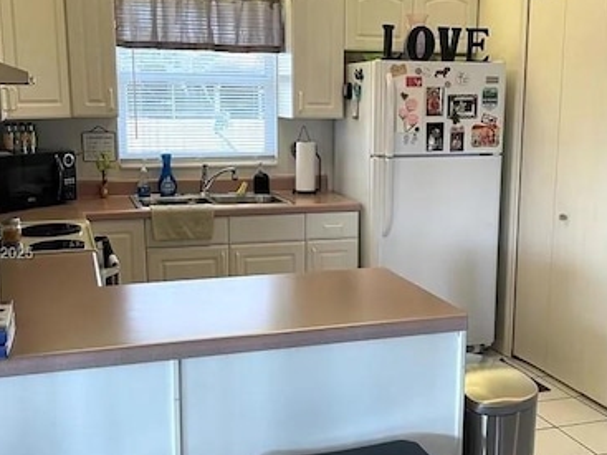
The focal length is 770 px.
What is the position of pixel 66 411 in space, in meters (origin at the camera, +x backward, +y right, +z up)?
(-1.71, -0.52, -0.41)

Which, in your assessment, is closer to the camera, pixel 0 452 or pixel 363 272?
pixel 0 452

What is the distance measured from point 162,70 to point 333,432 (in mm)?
3042

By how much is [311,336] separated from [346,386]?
174mm

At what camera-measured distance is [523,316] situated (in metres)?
4.12

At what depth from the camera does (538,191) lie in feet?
12.9

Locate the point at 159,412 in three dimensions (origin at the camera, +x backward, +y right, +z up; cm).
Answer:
(-176, -33, -43)

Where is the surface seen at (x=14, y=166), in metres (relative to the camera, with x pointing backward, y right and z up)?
(-3.84, -1.41, 0.30)

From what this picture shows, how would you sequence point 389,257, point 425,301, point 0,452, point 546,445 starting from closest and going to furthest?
point 0,452
point 425,301
point 546,445
point 389,257

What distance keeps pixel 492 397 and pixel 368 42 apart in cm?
271

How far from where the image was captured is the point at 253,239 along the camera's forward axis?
403cm

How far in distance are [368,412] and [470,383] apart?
445 mm

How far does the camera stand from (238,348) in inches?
69.7

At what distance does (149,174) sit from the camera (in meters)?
4.47

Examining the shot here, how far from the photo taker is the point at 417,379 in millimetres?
1929

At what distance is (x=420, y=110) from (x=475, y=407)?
2.11 metres

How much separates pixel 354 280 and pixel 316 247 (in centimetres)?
184

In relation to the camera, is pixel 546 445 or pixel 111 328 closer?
pixel 111 328

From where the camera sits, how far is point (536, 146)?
12.9ft

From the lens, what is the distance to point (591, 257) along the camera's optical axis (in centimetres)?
354

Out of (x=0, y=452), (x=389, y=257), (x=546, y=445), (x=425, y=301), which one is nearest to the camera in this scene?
(x=0, y=452)

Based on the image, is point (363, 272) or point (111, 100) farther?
point (111, 100)

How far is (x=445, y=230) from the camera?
4.05 meters
